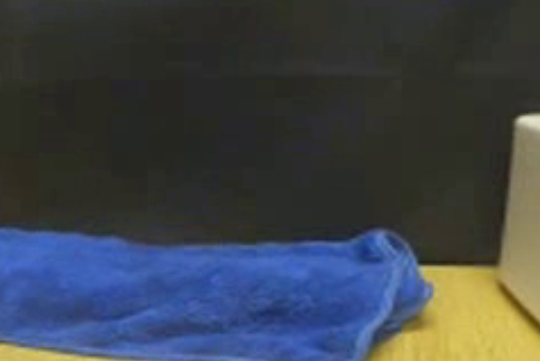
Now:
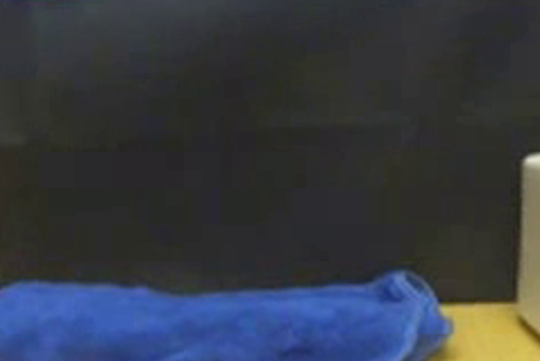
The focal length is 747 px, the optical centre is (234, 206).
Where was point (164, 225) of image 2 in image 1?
[141, 173]
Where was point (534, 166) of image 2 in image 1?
[526, 128]
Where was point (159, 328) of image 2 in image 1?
[128, 283]
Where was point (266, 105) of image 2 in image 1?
[252, 53]
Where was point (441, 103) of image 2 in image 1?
[433, 58]
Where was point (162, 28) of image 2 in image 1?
out of view
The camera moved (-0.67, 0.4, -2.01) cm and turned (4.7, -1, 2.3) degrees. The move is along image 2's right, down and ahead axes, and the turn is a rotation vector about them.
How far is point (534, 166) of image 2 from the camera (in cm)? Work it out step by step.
Match in image 1: (526, 128)
Lens distortion: too large to triangulate
Depth ~ 50.3 cm
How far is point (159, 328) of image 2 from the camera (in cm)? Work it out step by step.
Match in image 1: (128, 283)
Lens distortion: too large to triangulate
Depth ~ 47.1 cm
